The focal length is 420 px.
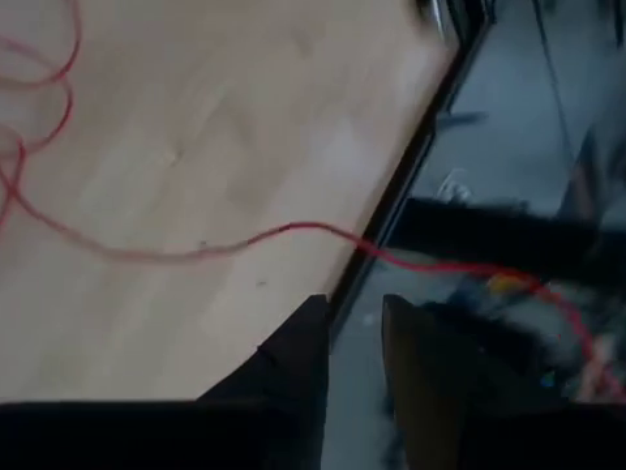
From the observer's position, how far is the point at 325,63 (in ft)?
1.246

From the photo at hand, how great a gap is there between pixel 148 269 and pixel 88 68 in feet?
0.434

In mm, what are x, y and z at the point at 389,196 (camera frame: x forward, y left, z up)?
(468, -84, 42)

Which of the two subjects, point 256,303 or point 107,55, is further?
point 256,303

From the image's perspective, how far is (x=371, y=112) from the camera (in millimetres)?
435

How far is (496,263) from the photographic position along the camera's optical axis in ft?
2.933

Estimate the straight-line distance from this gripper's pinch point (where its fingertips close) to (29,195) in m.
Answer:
0.219

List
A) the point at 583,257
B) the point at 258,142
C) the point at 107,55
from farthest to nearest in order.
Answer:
1. the point at 583,257
2. the point at 258,142
3. the point at 107,55

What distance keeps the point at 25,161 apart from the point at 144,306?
0.390 ft

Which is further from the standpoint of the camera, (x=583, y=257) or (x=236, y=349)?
(x=583, y=257)

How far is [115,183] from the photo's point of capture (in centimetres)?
27.1

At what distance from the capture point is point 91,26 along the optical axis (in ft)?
0.810

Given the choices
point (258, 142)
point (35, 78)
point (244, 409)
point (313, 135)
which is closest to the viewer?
point (244, 409)

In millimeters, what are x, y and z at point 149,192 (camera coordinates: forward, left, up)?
(287, 111, 29)

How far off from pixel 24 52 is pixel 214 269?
0.183m

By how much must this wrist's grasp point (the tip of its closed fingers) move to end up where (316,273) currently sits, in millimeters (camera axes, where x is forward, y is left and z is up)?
(309, 8, -19)

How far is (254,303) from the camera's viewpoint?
1.211 ft

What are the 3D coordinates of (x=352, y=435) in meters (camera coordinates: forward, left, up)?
(1.878, -0.176, -0.893)

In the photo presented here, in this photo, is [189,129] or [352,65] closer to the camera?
[189,129]

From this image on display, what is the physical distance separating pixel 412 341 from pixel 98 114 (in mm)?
250

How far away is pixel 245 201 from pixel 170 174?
0.068m

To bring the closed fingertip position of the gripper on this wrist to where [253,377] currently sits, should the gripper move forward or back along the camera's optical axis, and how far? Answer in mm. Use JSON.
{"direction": "back", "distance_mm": 47}

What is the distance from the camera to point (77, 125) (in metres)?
0.250

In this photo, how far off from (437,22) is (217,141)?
1.027ft

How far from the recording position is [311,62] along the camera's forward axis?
1.209 feet

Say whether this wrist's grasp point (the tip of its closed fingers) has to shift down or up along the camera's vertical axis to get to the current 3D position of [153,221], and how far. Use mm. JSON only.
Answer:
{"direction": "up", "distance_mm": 28}

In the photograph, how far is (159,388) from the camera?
0.318 meters
